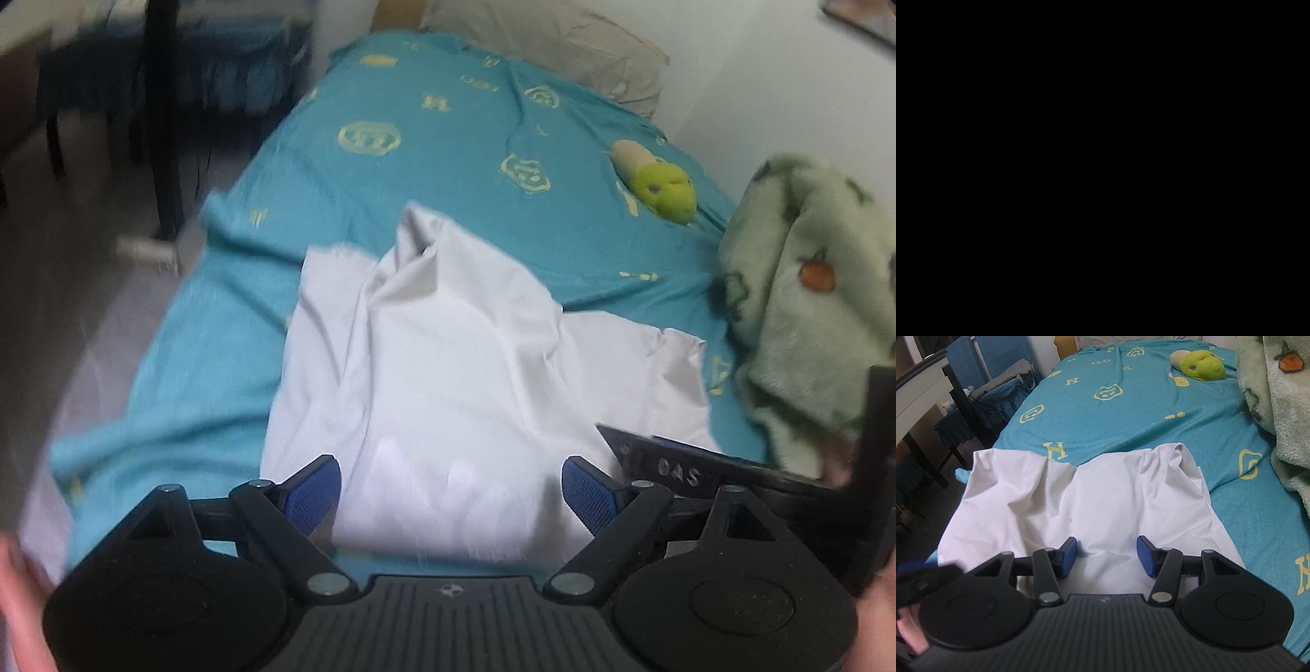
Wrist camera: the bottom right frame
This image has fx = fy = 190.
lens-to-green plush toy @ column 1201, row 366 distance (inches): 14
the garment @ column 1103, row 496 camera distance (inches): 7
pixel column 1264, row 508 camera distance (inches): 7
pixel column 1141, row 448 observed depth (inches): 10
